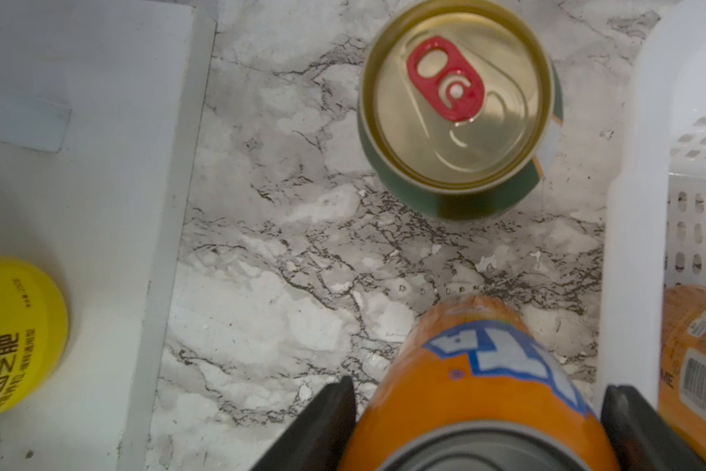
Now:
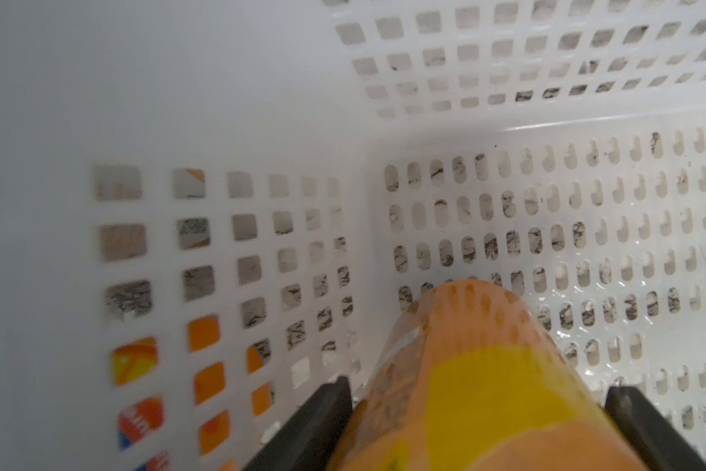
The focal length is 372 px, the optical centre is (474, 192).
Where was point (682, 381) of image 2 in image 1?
out of view
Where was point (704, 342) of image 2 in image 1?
out of view
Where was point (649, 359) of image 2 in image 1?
out of view
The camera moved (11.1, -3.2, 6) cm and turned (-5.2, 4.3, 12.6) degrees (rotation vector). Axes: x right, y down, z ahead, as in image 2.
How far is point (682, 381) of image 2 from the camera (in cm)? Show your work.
Same point in image 1: out of view, so can't triangulate
Depth: about 16.4 cm
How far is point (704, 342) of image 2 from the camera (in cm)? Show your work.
Same point in image 1: out of view, so can't triangulate
Depth: about 16.2 cm
